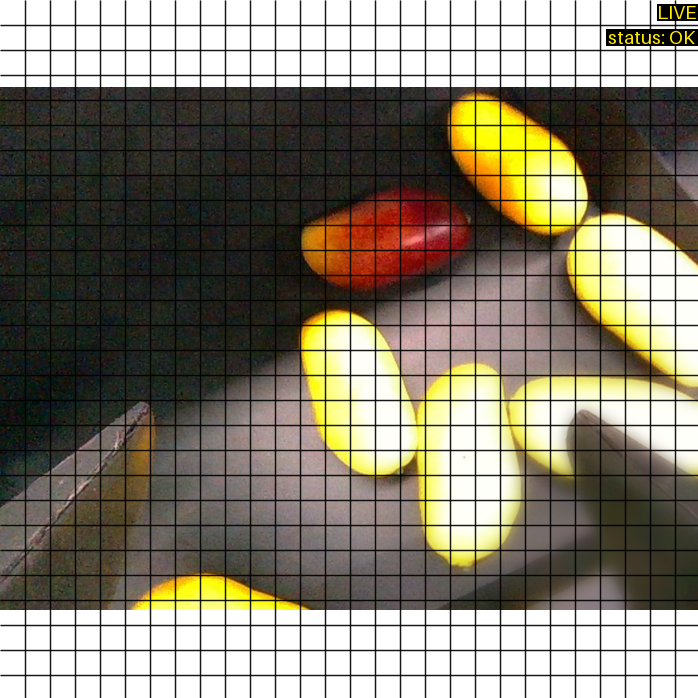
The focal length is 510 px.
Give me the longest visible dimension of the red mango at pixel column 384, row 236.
Probably 11.9 cm.
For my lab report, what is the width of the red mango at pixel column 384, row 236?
Just about 6.6 cm.
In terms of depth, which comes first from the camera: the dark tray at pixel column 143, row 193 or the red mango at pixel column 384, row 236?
The red mango is nearer.
